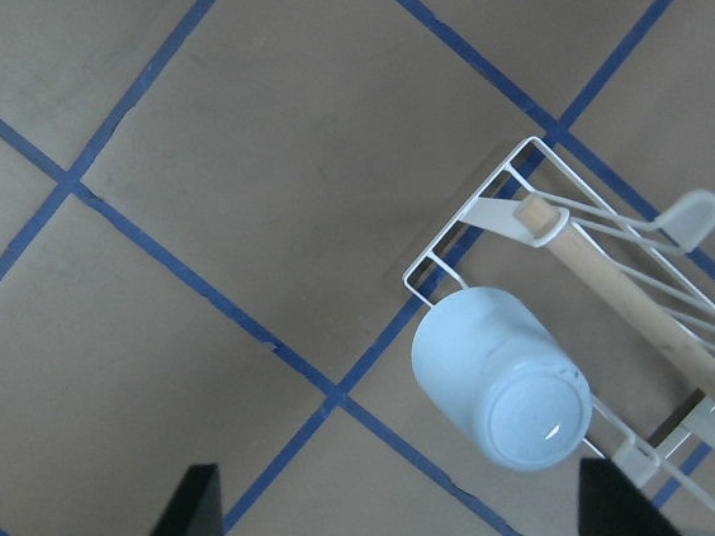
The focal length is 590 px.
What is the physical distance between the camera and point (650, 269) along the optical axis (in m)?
0.418

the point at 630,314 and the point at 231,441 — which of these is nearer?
the point at 630,314

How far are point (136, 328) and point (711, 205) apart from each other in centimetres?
35.5

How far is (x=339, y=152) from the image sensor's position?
0.403 metres

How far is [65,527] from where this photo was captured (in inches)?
16.97

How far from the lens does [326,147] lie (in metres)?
0.403

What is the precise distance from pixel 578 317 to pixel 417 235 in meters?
0.130

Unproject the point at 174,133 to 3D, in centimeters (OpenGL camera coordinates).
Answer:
(-12.4, 9.1, -39.9)

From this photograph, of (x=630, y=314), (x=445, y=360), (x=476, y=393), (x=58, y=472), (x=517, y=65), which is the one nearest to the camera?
(x=630, y=314)

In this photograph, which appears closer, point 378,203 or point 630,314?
point 630,314

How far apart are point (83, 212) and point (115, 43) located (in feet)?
0.380

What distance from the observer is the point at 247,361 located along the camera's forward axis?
1.376ft

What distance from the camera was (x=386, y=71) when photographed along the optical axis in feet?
1.304

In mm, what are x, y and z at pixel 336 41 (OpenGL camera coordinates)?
(-14, 152, -394)

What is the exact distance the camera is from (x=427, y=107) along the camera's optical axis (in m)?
0.401

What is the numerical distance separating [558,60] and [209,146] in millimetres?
244

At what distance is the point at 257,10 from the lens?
39.1cm

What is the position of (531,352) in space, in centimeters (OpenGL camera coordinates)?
(7.8, -3.8, -26.6)

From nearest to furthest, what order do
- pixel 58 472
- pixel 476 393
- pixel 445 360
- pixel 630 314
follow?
pixel 630 314 < pixel 476 393 < pixel 445 360 < pixel 58 472

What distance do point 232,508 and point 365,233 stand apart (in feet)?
0.734

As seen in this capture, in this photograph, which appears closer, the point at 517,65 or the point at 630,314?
the point at 630,314

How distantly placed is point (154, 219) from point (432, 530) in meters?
0.302

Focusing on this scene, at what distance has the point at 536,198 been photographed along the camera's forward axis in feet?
0.783
